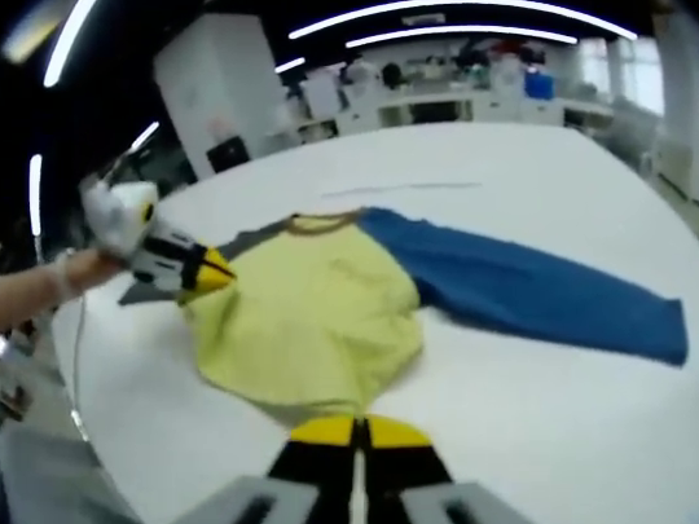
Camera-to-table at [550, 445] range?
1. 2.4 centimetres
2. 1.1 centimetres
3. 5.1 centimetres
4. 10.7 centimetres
4. 10.7 centimetres

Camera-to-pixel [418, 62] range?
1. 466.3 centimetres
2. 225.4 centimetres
1. 466.3 centimetres

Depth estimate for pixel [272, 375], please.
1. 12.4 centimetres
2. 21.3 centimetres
2. 21.3 centimetres

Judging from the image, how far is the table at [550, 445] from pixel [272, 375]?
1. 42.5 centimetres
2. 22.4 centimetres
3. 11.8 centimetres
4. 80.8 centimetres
2. 22.4 centimetres

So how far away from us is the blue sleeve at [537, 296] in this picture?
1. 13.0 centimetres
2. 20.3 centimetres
2. 20.3 centimetres

